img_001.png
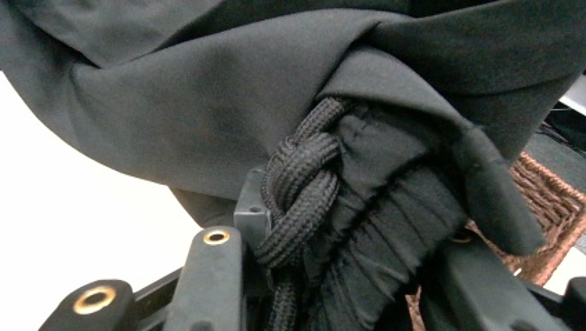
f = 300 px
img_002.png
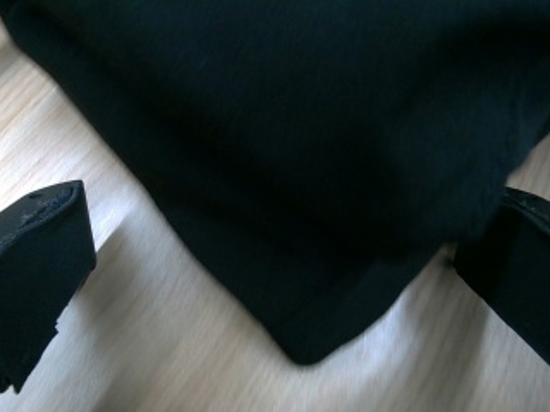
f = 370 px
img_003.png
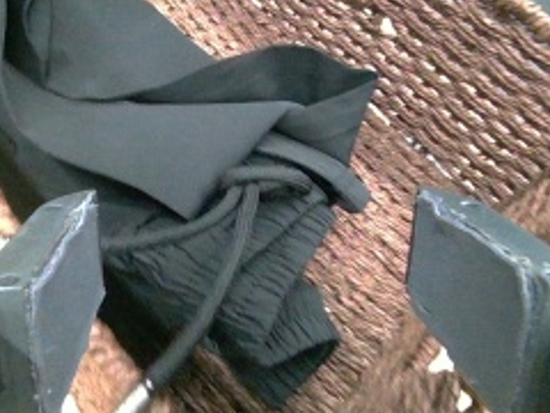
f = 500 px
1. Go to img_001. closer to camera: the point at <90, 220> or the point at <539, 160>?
the point at <90, 220>
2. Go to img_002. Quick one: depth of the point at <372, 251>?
8.5 centimeters
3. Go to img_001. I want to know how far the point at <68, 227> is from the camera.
30.8 centimeters
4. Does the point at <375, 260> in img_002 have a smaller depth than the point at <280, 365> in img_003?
yes
